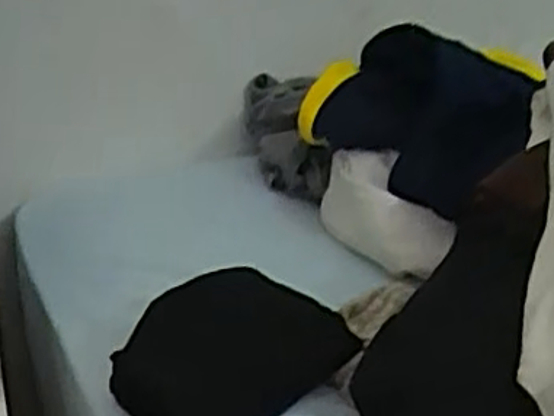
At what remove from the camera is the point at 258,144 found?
102.3 cm

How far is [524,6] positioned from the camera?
1.275m

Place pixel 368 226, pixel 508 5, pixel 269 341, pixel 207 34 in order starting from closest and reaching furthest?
1. pixel 269 341
2. pixel 368 226
3. pixel 207 34
4. pixel 508 5

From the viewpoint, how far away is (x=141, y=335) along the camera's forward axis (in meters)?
0.669

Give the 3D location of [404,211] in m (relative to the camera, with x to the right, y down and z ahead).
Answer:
(0.120, 0.004, 0.846)

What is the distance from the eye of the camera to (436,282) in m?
0.701

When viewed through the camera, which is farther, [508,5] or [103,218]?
[508,5]

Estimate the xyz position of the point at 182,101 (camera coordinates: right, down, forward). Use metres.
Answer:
(-0.122, -0.136, 1.148)

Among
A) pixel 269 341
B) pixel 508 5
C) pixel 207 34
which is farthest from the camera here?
pixel 508 5

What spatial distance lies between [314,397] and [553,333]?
0.640ft

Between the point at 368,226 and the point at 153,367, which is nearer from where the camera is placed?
the point at 153,367

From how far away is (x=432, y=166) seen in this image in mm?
819

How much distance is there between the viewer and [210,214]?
0.984m

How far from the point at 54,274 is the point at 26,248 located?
0.059 meters

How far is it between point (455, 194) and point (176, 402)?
323 millimetres

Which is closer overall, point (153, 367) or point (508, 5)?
point (153, 367)

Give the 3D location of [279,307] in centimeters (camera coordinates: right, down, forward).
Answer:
(0.2, 7.8, 69.8)

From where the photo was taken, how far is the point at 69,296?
83.6cm

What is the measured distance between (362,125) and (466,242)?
0.238 m

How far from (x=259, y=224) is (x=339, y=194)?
96 mm

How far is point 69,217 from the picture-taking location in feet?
2.998

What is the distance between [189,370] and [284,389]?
7.5 cm

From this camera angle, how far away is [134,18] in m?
0.984
